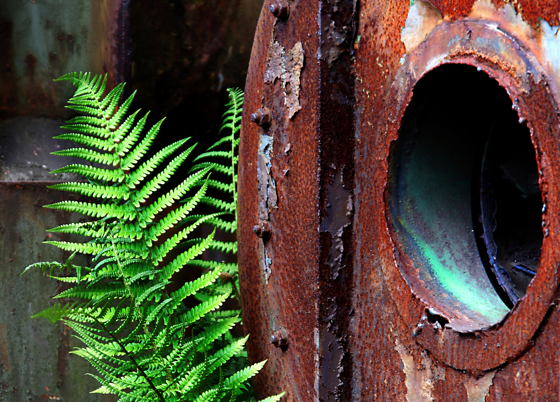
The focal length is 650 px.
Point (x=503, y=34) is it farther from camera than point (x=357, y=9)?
No.
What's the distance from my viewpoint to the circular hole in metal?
96.9 centimetres.
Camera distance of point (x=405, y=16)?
92.7 centimetres.
